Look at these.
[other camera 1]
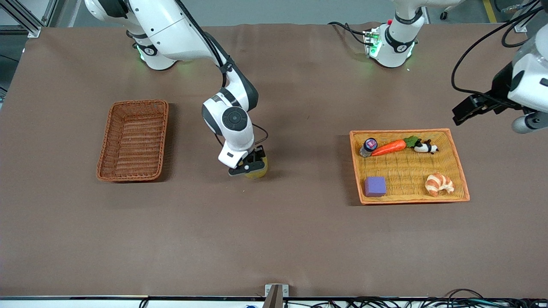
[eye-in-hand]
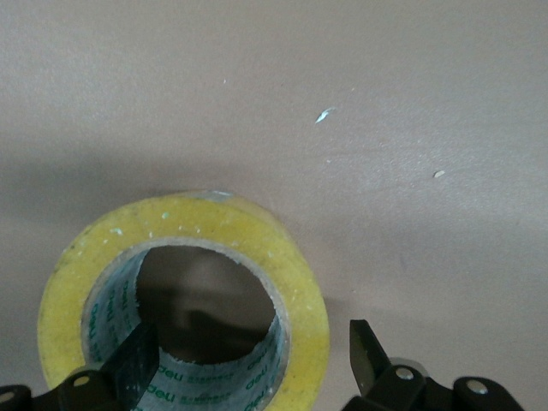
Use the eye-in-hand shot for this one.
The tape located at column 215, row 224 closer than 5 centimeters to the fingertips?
Nope
